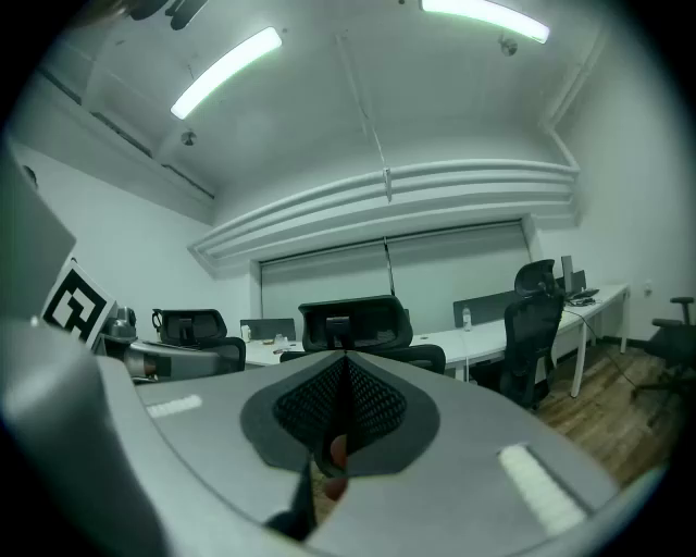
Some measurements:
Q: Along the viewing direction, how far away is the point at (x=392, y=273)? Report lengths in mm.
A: Approximately 1698 mm.
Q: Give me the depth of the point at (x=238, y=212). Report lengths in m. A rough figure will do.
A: About 2.02 m from the camera.
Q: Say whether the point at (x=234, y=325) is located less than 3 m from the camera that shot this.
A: Yes.
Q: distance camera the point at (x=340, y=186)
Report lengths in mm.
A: The point at (x=340, y=186) sits about 1177 mm away.
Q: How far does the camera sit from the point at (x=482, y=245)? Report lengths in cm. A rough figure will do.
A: 148 cm from the camera.
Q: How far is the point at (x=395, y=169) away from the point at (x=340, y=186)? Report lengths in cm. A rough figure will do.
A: Somewhere around 43 cm.
